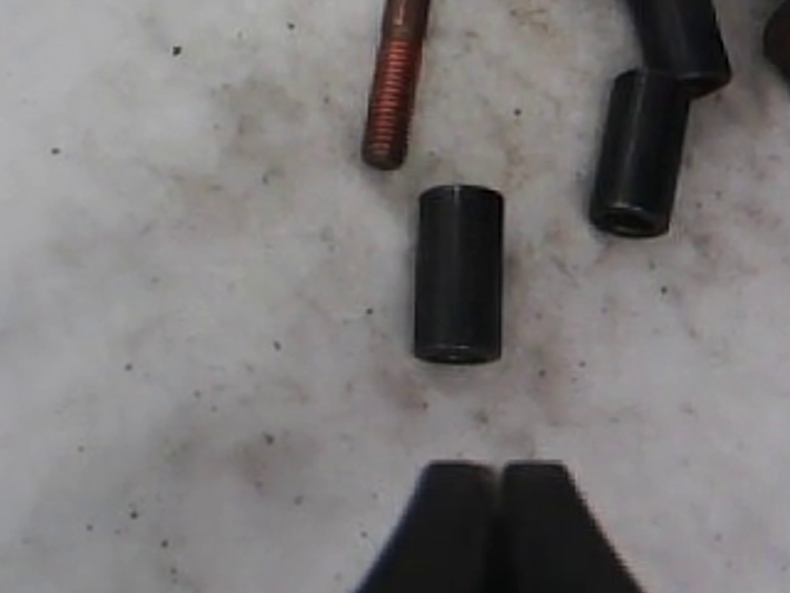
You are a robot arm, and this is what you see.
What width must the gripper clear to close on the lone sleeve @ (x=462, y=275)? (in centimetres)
1.8 cm.

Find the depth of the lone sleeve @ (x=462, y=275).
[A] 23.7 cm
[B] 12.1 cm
A

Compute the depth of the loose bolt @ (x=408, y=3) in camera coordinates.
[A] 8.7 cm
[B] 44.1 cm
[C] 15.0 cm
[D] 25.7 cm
D

